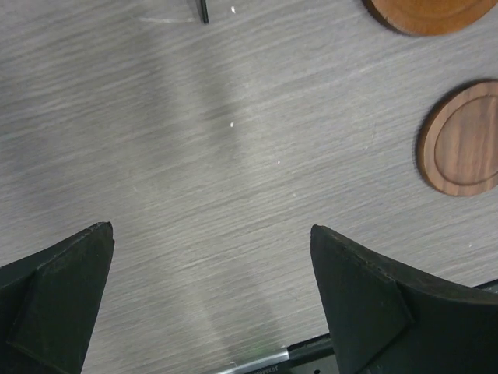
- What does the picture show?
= Two dark gripper fingers are over a grey wood-grain surface with two round wooden pieces partly in view at the right and thin rod-like items at the top and bottom edges.
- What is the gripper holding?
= Nothing that can be seen
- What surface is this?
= A grey wood-grain surface
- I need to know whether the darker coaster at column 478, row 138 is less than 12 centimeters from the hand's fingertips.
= no
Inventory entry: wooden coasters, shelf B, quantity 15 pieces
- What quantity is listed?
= 15 pieces
